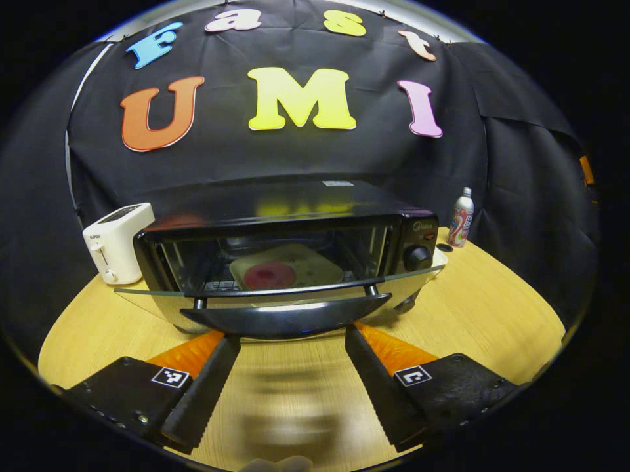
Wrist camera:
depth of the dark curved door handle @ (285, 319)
101 mm

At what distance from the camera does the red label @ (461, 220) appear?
449 mm

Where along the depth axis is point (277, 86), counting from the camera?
467 mm

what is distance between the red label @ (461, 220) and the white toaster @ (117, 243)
780 mm

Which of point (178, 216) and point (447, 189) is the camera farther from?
point (447, 189)

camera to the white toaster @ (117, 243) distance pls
262 mm

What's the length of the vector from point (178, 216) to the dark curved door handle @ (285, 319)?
174 mm

